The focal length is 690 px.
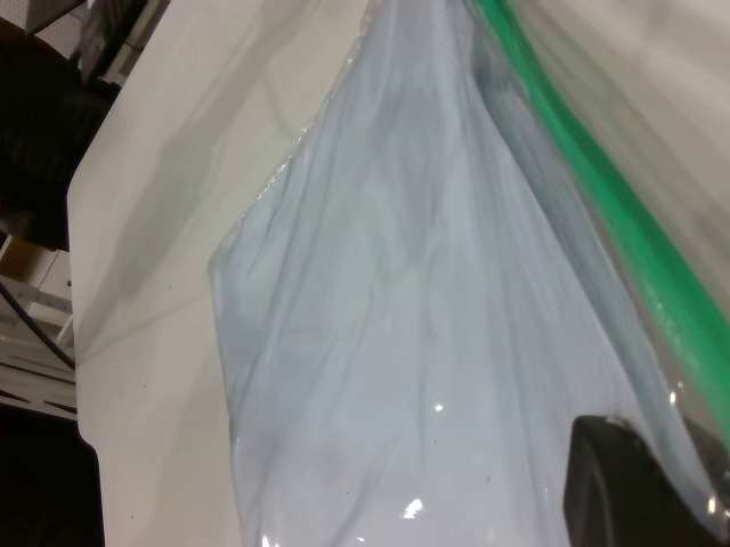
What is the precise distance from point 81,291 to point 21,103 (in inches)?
28.52

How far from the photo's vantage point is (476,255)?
0.218 m

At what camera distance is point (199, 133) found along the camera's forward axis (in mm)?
517

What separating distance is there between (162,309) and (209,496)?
16.0 cm

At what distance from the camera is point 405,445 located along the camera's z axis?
0.220 metres

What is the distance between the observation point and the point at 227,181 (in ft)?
1.469

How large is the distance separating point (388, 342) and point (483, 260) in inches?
1.91

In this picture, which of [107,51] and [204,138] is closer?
[204,138]

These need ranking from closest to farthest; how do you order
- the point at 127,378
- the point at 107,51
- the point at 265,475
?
the point at 265,475 → the point at 127,378 → the point at 107,51

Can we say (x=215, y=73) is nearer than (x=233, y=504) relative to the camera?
No

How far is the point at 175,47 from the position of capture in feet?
2.069

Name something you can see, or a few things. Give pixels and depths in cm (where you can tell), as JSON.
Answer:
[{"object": "green strip", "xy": [603, 193]}, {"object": "bag", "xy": [434, 342], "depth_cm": 22.3}]

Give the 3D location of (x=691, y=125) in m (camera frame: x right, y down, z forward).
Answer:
(0.083, -0.038, 0.174)

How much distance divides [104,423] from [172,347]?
0.299 feet

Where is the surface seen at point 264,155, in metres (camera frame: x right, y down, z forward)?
(-0.057, -0.075, 0.418)

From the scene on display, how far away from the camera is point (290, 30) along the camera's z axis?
450 mm

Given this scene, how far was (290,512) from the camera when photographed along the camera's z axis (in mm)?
279

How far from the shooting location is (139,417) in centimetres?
43.4
